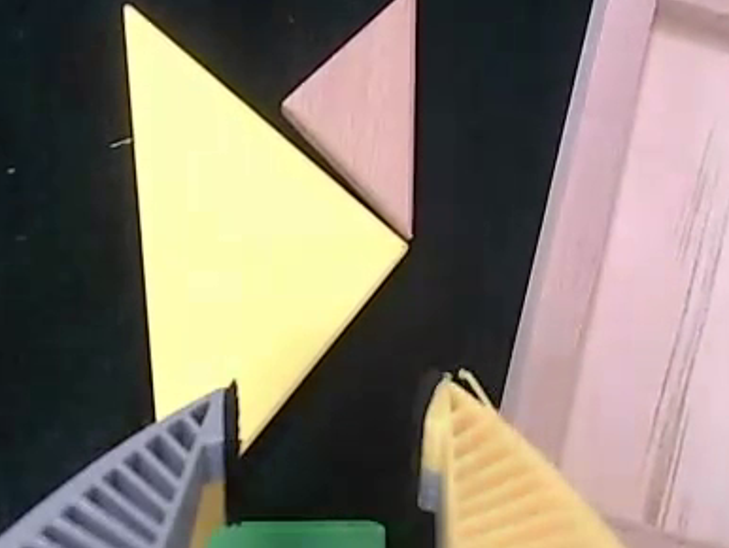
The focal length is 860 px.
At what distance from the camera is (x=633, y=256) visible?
171 millimetres

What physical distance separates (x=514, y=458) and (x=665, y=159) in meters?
0.08

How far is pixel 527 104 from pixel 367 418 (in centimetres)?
6.9

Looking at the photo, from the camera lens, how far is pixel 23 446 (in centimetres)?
14.7

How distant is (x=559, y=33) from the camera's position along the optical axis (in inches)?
6.90

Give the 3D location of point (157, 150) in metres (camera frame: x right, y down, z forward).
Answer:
(-0.038, -0.023, 0.155)

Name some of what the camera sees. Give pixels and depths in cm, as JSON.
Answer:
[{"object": "yellow triangle", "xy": [229, 246], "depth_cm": 15.5}]

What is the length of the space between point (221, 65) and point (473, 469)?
0.09m

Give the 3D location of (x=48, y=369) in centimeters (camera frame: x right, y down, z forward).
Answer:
(-5.7, 1.7, 15.0)

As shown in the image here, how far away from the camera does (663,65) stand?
17.6 centimetres

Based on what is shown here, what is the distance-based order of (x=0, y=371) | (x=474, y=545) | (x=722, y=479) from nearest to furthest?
(x=474, y=545) → (x=0, y=371) → (x=722, y=479)

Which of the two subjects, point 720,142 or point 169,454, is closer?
point 169,454

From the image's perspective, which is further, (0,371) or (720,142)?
(720,142)

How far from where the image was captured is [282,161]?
0.16m

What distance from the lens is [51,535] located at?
0.320 ft

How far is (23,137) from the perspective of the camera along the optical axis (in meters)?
0.15

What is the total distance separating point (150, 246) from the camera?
154 mm

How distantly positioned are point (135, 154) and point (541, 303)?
0.08 m
